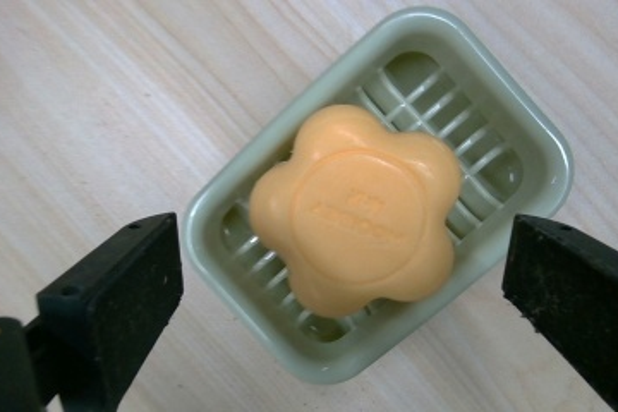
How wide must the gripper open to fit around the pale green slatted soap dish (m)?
0.086 metres
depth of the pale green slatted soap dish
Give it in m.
0.123 metres
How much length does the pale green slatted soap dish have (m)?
0.121 metres
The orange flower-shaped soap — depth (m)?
0.104 metres
